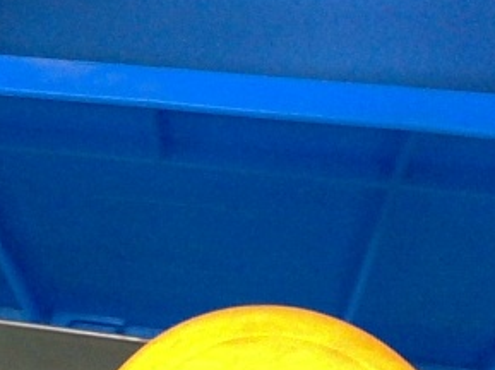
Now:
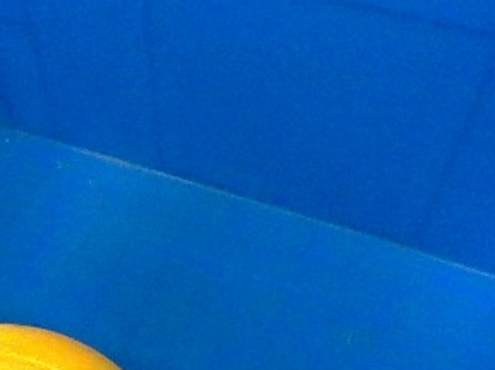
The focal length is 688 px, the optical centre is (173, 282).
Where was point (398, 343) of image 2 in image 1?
[365, 11]
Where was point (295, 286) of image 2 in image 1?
out of view
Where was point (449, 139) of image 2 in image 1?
out of view
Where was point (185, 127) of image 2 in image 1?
out of view
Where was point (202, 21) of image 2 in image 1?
out of view
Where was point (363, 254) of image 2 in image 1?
out of view
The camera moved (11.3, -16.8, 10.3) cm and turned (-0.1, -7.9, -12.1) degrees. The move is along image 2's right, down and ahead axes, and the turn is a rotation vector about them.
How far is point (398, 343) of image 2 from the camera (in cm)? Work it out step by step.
In image 1: (365, 11)
Lens distortion: small
Without the rotation = (365, 11) rotated by (0.1, 7.9, 12.1) degrees = (529, 54)
Disparity in y = 54 - 343 = -289 px
Pixels from centre = 54 - 282 = -228 px
Depth = (focal length * move down - pixels from centre * move ahead) / disparity = (688 * (-16.8) - (-228) * 10.3) / (-289) = (-11558.4 - (-2348.4)) / (-289) = -9210 / (-289) = 31.9 cm
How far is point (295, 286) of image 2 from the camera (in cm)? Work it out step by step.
In image 1: out of view, so can't triangulate
Estimated depth ~ 33.2 cm
